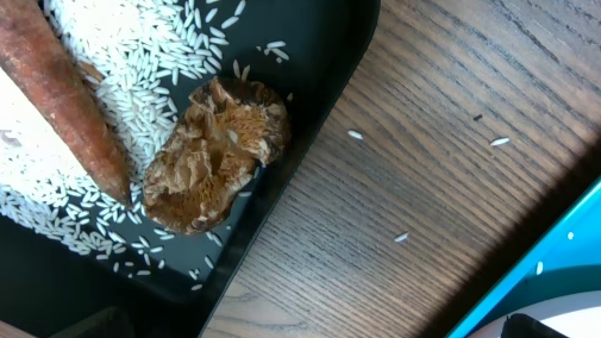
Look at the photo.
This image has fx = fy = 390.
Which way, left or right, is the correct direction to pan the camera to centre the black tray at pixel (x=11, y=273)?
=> left
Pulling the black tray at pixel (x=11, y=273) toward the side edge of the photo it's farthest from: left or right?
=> right
